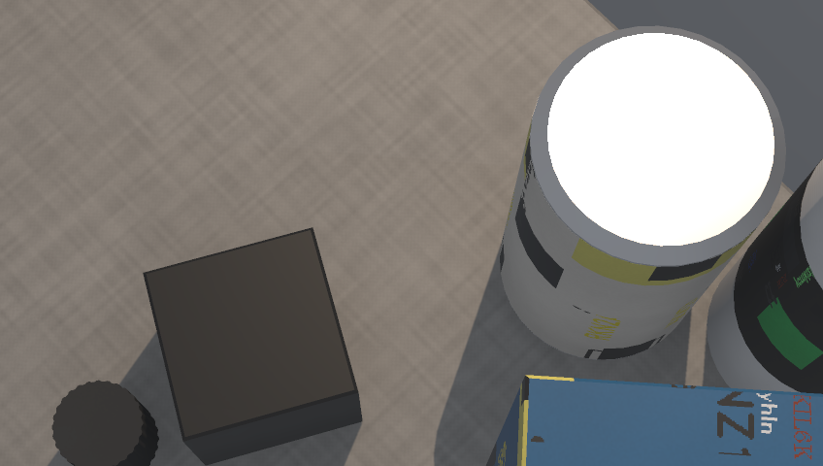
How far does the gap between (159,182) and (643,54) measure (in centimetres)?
19.0

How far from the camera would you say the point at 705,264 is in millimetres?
365

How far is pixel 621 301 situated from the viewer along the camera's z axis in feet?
1.29

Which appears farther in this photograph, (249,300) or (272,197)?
(272,197)

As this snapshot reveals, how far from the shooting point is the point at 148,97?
49.7cm

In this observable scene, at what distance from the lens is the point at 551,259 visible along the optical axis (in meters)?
0.39

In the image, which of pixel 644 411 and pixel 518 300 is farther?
pixel 518 300

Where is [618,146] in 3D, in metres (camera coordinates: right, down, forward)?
(0.053, -0.022, 0.363)

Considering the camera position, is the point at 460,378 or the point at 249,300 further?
the point at 460,378

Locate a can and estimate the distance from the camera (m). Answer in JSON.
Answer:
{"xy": [637, 188], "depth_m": 0.360}

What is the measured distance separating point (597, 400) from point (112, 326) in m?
0.23

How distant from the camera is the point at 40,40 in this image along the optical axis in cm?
50.3

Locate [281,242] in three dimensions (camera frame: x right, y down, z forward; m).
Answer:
(-0.039, 0.003, 0.427)

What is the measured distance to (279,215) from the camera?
19.09 inches

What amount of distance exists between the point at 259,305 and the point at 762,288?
0.14 meters

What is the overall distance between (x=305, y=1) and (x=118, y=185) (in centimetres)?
9.3

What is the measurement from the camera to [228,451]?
1.466ft

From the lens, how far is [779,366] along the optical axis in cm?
41.9
